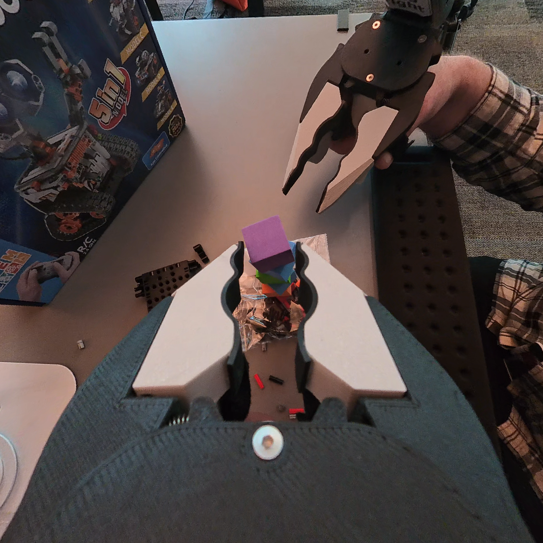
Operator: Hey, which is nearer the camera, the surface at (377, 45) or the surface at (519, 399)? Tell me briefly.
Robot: That's the surface at (377, 45).
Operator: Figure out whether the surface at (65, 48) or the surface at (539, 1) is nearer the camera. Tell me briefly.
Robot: The surface at (65, 48).
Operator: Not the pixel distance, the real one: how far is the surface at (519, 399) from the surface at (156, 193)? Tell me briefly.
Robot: Roughly 22.3 inches.
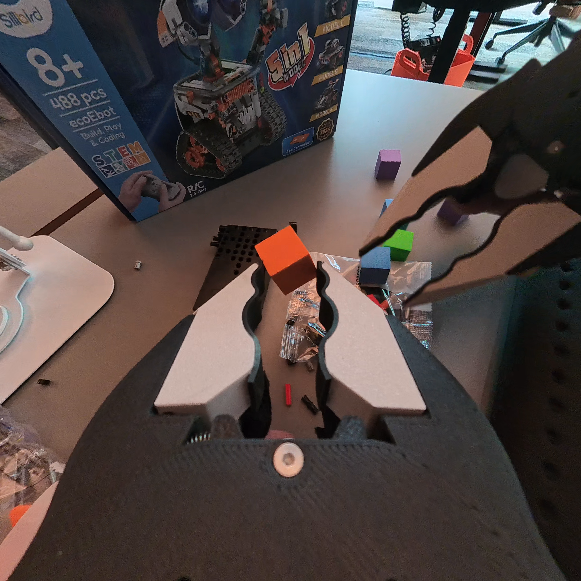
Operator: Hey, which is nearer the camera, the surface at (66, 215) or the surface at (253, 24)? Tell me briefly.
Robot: That's the surface at (253, 24).
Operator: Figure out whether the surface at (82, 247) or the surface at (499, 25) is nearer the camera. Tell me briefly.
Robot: The surface at (82, 247).
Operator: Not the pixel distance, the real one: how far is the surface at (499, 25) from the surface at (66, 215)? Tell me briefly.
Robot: Roughly 146.9 inches.
